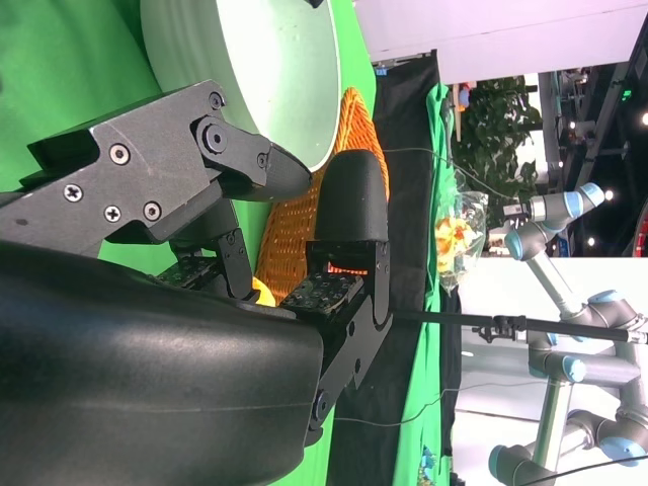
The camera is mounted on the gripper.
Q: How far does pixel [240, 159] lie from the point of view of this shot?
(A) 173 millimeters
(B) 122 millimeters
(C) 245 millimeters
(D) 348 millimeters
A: B
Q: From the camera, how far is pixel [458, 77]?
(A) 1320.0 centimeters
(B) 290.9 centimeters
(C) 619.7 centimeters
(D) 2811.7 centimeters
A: B
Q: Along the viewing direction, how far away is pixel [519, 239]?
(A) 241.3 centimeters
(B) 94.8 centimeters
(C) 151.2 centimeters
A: C
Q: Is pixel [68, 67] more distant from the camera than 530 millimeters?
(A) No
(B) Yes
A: A
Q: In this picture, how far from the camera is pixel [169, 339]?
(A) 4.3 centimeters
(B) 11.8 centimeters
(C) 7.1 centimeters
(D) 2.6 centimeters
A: C
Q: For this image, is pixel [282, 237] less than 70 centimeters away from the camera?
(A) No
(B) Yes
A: B
